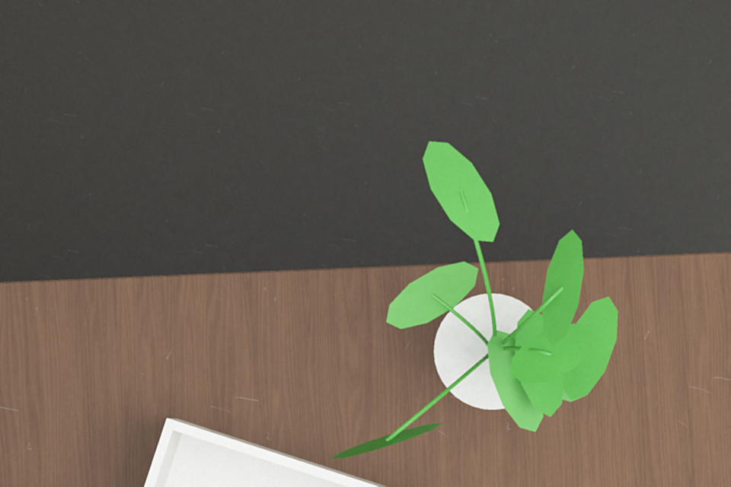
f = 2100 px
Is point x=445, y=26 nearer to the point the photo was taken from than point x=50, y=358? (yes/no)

no

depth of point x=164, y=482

Point x=164, y=482 is at a depth of 2.25 meters.

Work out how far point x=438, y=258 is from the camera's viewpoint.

The range from the camera to point x=438, y=258 is 3.01 meters.

